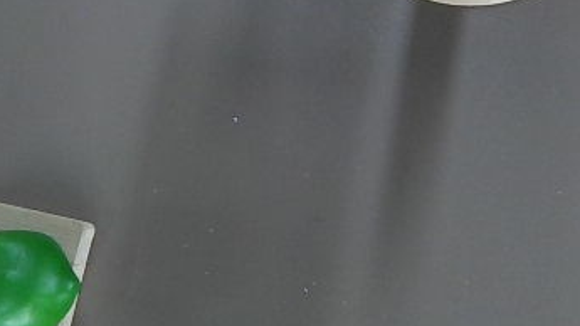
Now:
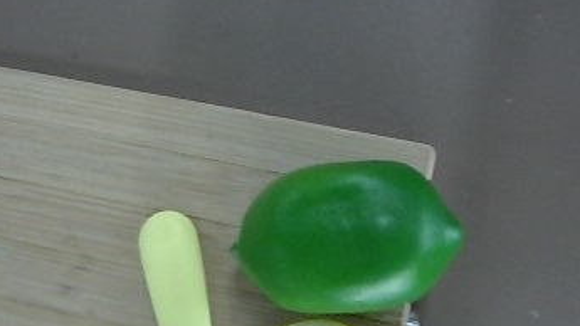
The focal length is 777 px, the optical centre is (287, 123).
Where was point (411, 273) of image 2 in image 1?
[28, 311]
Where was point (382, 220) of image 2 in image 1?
[9, 272]
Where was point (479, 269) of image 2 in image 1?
[123, 318]
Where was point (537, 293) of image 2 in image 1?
out of view
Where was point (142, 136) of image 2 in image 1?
out of view
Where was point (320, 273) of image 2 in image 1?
out of view
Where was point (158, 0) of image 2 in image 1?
out of view
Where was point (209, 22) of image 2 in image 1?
out of view
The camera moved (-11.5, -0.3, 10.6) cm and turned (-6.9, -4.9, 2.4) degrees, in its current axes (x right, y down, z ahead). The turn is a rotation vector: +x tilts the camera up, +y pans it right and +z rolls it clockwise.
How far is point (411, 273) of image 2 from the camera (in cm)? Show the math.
In image 1: (28, 311)
Lens distortion: small
With the camera's turn undone = (28, 311) rotated by (6.9, 4.9, -2.4) degrees = (111, 220)
Shift in x = 111 - 411 = -300 px
Pixels from centre = 111 - 287 = -176 px
Depth = (focal length · move right - pixels from centre · move ahead) / shift = (777 · (-11.5) - (-176) · 10.6) / (-300) = (-8935.5 - (-1865.6)) / (-300) = -7069.9 / (-300) = 23.6 cm
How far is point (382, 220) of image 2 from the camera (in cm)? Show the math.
In image 1: (9, 272)
Lens distortion: small
With the camera's turn undone = (9, 272) rotated by (6.9, 4.9, -2.4) degrees = (90, 184)
Shift in x = 90 - 382 = -292 px
Pixels from centre = 90 - 287 = -197 px
Depth = (focal length · move right - pixels from centre · move ahead) / shift = (777 · (-11.5) - (-197) · 10.6) / (-292) = (-8935.5 - (-2088.2)) / (-292) = -6847.3 / (-292) = 23.4 cm
